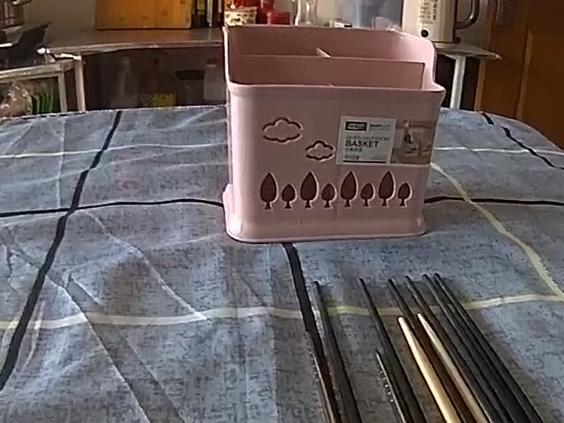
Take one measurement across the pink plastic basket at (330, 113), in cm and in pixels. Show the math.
Physical size ≈ 14.1 cm
Edge pixels: (228, 133), (434, 136)
Size in pixels = √((434 - 228)² + (136 - 133)²) = 206 px
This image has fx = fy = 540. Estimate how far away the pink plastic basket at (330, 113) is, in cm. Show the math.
Depth = focal length × physical size / size in pixels = 540 × 14.1 / 206 = 37.0 cm
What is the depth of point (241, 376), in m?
0.255
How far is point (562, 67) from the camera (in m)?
1.475
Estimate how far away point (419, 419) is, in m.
0.235
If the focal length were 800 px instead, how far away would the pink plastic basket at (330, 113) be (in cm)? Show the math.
Depth = focal length × physical size / size in pixels = 800 × 14.1 / 206 = 54.8 cm
